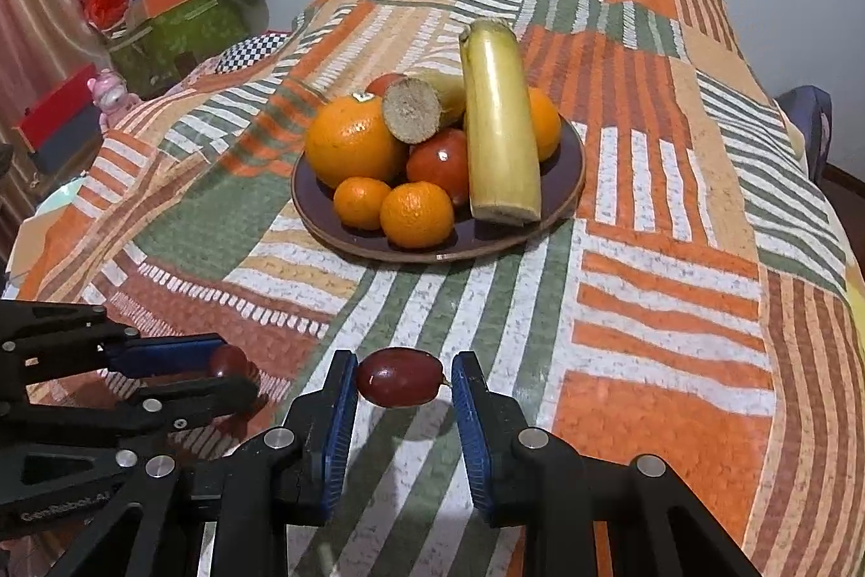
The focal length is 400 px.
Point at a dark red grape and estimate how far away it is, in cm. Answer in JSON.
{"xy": [392, 377], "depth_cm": 11.5}
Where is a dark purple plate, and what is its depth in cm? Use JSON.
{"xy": [474, 238], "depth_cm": 20.7}
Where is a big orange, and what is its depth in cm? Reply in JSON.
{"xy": [350, 140], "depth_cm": 21.7}
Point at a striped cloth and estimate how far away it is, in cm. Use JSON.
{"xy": [694, 319], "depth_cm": 15.6}
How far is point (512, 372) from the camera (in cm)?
15.7
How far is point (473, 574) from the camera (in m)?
0.10
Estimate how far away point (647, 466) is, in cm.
6.1
